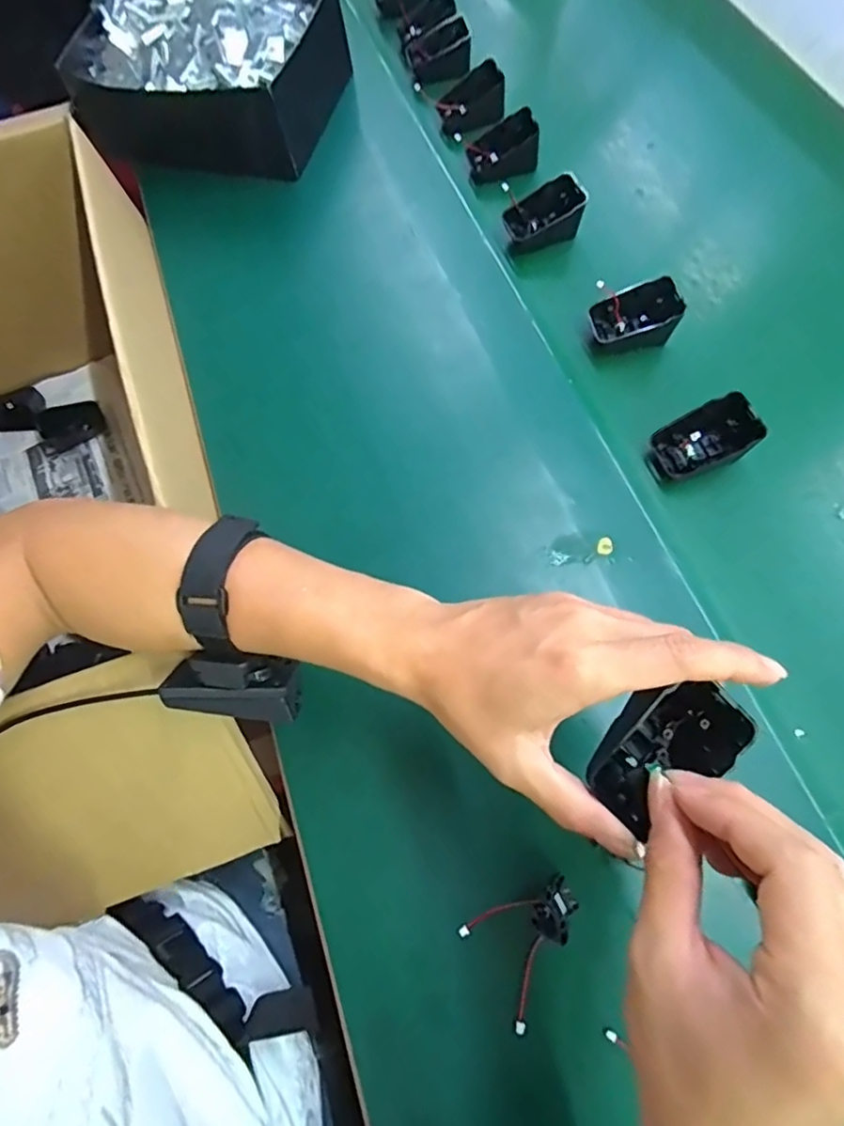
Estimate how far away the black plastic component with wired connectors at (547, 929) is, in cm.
31.5
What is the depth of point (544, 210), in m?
0.499
